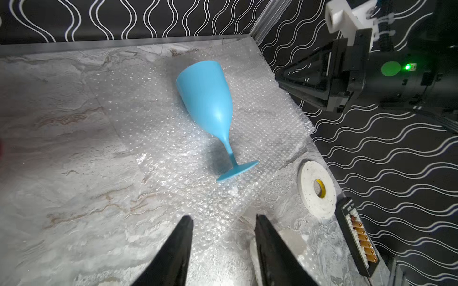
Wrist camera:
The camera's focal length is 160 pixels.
Q1. In a top-bottom mirrored copy of this photo, which side shows the tape roll, right or left?
A. right B. left
A1. A

Q2. Which way, rightward or leftward in the camera's view, must the tape roll be slid to knock into the light blue goblet?
A. leftward B. rightward
A2. A

Q3. Would a line sliding down from the top of the photo reach the light blue goblet before the tape roll?
A. no B. yes
A3. B

Q4. If you slide a sheet of paper up over the printed photo from its bottom edge, which of the tape roll or the light blue goblet gets hidden first?
A. the light blue goblet B. the tape roll
A4. B

